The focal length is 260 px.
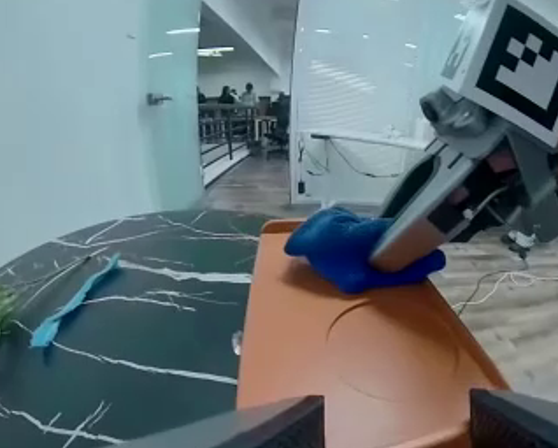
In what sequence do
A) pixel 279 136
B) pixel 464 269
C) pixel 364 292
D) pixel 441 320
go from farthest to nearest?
pixel 279 136
pixel 464 269
pixel 364 292
pixel 441 320

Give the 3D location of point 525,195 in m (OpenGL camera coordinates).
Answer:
(0.139, 0.022, -0.109)

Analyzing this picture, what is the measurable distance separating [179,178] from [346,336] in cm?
247.6

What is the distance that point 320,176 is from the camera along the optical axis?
240.9cm

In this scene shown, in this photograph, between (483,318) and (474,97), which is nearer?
(474,97)

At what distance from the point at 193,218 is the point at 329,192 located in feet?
6.69

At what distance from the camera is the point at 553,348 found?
2.408 ft

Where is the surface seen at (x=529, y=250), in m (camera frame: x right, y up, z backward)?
(2.127, -0.179, -1.591)

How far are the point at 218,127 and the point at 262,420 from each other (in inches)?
204.05

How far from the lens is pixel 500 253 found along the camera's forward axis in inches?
63.37

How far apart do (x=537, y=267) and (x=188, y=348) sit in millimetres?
2353

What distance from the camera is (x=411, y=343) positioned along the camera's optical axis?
0.11 m

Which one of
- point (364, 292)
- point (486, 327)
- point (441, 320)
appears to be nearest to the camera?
point (441, 320)

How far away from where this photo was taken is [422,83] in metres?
2.13

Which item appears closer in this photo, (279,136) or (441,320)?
(441,320)

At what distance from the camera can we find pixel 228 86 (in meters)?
4.72

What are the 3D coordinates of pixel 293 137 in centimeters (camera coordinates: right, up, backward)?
(11.0, 80.1, -252.7)

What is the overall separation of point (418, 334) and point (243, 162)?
475.2 centimetres

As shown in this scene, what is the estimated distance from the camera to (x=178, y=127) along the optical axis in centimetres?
229.3

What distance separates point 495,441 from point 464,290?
1.64 metres

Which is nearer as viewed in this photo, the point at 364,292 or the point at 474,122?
the point at 474,122

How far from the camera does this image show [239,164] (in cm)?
455.4

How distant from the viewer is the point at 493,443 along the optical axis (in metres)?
0.04
